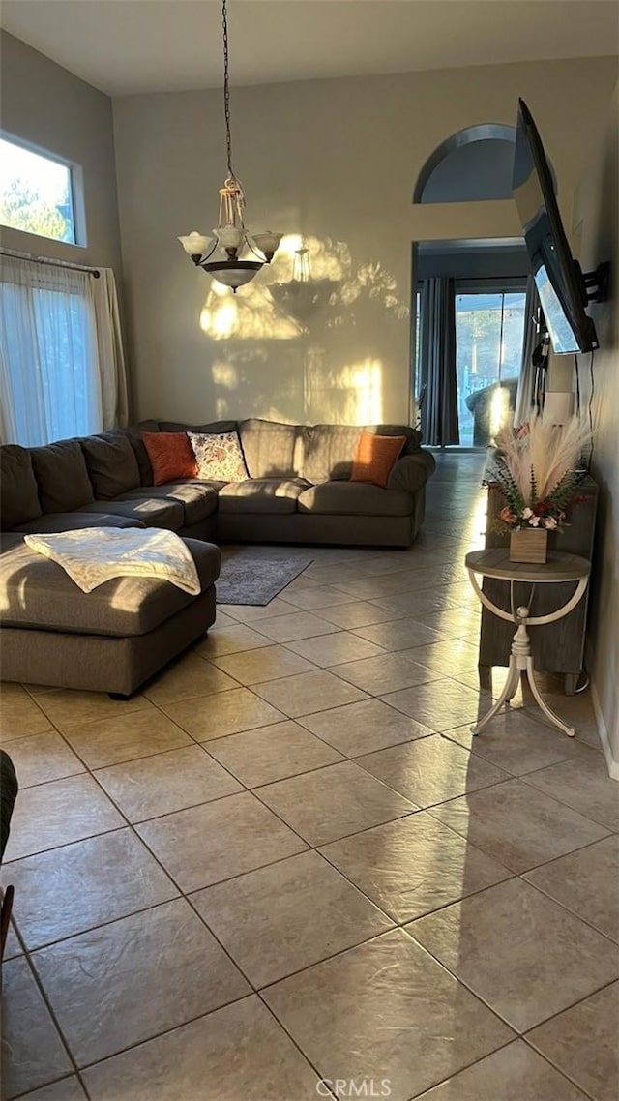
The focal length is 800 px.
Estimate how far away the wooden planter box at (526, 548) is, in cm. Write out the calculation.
Opposite edges: (509, 546), (548, 546)
True size ≈ 14.4 cm
Apparent size = 548 - 509 = 39 px
Distance from the camera = focal length × true size / apparent size = 800 × 14.4 / 39 = 295.4 cm
